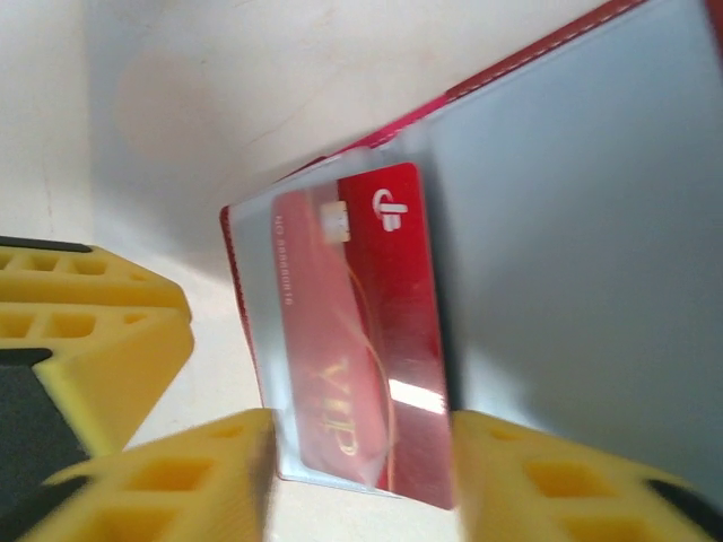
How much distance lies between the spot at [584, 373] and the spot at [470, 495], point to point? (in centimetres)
Measured in 3D, the distance from the spot at [584, 373] to the spot at [470, 495] is 3.8 centimetres.
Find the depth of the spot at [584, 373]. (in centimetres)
The spot at [584, 373] appears at a camera distance of 9.5 centimetres.
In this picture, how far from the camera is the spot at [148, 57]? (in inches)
Measured from the camera, the spot at [148, 57] is 8.1 inches away.
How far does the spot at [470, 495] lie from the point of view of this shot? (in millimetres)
The camera sees the spot at [470, 495] at a depth of 77 millimetres.
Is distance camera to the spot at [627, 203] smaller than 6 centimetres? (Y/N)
N
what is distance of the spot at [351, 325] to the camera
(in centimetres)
The z-distance from the camera to the spot at [351, 325] is 11.6 centimetres.
